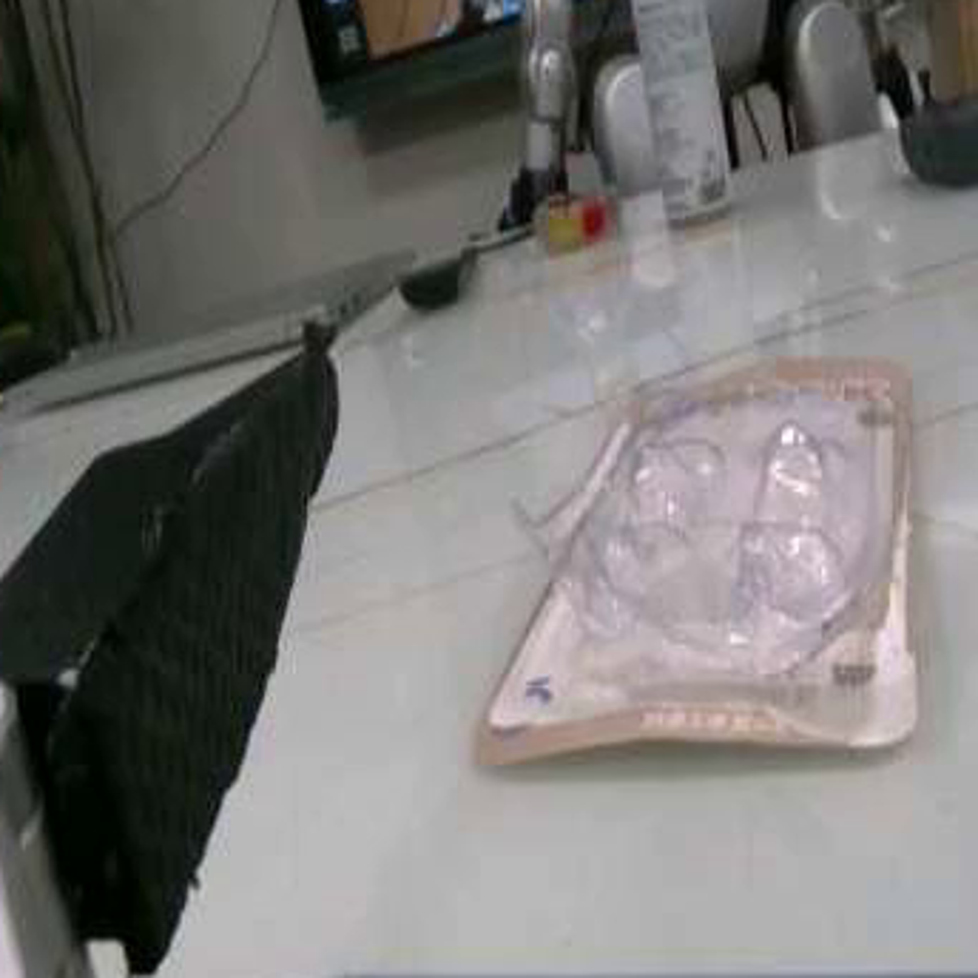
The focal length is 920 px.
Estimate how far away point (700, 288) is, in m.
0.547
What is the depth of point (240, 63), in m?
2.596
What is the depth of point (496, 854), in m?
0.203
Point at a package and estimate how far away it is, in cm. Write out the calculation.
Pixel: (726, 598)
Edges: (549, 564), (904, 557)
Apparent span = sqrt((904 - 549)^2 + (564 - 557)^2) = 355 px
Physical span: about 10.0 cm
Distance from the camera = focal length * physical span / apparent span = 920 * 10.0 / 355 = 25.9 cm
